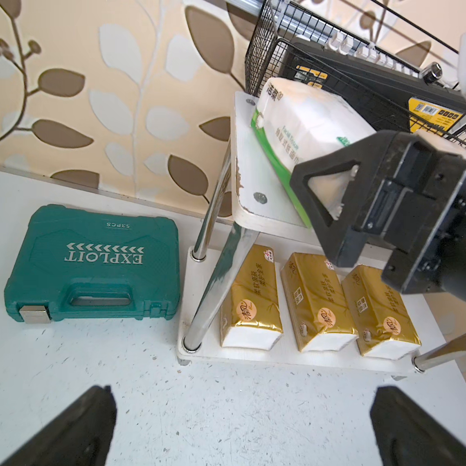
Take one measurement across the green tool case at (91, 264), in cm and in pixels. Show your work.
Real size ≈ 18.4 cm
Opposite edges: (90, 212), (92, 317)
Apparent size = sqrt((92 - 90)^2 + (317 - 212)^2) = 105 px
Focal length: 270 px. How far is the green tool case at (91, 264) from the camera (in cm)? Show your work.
Depth = focal length * real size / apparent size = 270 * 18.4 / 105 = 47.3 cm
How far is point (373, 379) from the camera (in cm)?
56.9
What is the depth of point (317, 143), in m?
0.20
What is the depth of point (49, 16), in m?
0.41
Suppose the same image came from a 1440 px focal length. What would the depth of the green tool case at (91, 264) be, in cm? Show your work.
Depth = focal length * real size / apparent size = 1440 * 18.4 / 105 = 252.3 cm
